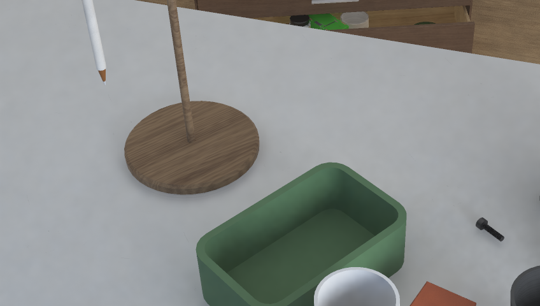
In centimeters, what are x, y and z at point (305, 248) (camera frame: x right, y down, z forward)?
(3.4, 9.3, 90.5)

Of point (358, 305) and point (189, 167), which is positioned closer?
point (358, 305)

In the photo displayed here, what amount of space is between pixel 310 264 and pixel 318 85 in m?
0.289

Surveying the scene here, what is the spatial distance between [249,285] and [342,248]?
100 mm

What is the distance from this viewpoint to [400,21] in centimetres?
285.5

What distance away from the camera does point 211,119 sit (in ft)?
3.436

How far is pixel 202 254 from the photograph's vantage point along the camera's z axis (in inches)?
32.62

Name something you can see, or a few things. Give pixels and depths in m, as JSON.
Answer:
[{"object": "bin", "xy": [302, 240], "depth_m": 0.913}, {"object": "bolt", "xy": [484, 225], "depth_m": 0.908}]

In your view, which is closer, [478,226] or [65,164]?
[478,226]

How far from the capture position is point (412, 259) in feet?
2.922

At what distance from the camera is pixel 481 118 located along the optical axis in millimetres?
1045

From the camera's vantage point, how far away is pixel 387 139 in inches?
40.41

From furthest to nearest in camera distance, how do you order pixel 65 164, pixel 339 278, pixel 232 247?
1. pixel 65 164
2. pixel 232 247
3. pixel 339 278

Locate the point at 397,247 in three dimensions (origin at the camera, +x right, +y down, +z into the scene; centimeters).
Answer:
(11.8, 8.7, 85.6)

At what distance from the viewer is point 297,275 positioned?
87.8cm

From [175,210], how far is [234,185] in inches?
2.74

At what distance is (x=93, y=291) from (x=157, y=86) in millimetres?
323

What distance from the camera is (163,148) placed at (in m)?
1.014
